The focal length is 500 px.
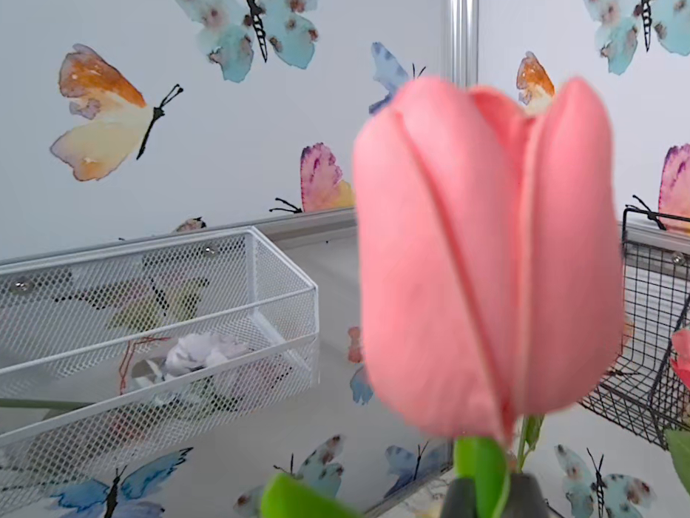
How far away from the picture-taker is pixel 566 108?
0.08 m

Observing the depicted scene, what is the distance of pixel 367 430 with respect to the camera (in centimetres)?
73.9

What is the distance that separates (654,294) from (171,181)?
52.0 centimetres

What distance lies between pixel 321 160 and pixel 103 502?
404 millimetres

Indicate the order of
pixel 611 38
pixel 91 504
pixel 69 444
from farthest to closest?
1. pixel 91 504
2. pixel 611 38
3. pixel 69 444

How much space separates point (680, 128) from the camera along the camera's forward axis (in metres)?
0.43

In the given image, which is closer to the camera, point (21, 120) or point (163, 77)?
point (21, 120)

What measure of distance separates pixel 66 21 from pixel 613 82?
529mm

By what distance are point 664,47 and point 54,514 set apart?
0.74 metres

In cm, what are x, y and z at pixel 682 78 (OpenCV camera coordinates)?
(33.4, -16.8, 41.9)

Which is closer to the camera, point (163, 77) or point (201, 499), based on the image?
point (163, 77)

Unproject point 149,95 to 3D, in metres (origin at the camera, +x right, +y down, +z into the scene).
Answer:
(-0.181, -0.152, 0.546)

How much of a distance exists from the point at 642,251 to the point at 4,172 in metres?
0.59

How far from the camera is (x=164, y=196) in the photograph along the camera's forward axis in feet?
1.88

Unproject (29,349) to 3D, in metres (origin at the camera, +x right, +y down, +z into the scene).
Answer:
(-0.248, 0.067, 0.504)

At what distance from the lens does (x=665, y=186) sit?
455 mm

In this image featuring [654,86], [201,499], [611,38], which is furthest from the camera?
[201,499]

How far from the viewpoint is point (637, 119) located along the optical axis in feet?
1.54

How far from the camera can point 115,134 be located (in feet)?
1.78

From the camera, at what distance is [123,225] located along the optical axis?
0.56 metres

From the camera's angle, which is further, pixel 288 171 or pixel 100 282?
pixel 288 171

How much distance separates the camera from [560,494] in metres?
0.66

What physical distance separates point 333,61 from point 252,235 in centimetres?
22.5
